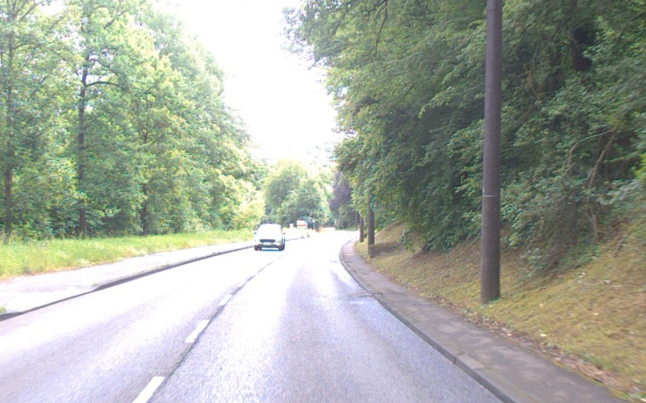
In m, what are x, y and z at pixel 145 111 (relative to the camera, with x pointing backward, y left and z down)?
(-71.93, 13.28, -6.43)

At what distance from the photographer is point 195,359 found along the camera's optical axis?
11.3 m

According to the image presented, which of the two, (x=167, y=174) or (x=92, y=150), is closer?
(x=92, y=150)

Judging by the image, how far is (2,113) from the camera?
37805 millimetres

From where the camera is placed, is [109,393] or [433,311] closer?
[109,393]

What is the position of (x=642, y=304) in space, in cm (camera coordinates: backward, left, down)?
(-1166, -384, 118)

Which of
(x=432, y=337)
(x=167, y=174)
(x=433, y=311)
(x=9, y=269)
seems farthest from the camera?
(x=167, y=174)

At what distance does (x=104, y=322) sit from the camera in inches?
605

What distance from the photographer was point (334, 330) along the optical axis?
47.9 ft

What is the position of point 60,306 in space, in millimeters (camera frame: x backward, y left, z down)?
(-18318, 5044, 1919)

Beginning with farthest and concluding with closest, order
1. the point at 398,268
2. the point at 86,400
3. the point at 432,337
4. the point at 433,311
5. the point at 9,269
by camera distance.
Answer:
the point at 398,268 → the point at 9,269 → the point at 433,311 → the point at 432,337 → the point at 86,400

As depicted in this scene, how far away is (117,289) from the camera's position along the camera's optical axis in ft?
77.4

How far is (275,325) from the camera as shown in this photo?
50.1ft

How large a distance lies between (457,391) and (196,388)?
2.50 metres

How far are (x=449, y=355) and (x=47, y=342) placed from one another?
211 inches

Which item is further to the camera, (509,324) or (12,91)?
(12,91)

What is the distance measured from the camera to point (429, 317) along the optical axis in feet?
51.8

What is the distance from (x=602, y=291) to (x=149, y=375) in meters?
6.64

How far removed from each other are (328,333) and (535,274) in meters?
4.20

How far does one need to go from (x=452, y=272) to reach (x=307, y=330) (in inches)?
372

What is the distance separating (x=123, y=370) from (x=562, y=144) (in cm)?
1075

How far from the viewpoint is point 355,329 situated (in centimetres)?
1466

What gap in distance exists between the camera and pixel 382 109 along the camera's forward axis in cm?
2872
